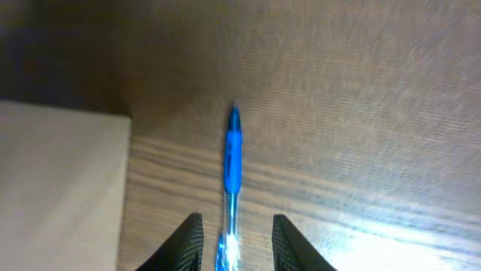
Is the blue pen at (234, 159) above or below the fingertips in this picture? The blue pen at (234, 159) appears above the fingertips in the picture.
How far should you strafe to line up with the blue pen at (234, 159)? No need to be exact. It comes to 3 mm to the left.
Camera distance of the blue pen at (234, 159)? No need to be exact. The camera is 160 mm from the blue pen at (234, 159).
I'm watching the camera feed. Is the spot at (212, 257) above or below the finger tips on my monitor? In the frame, the spot at (212, 257) is below the finger tips.
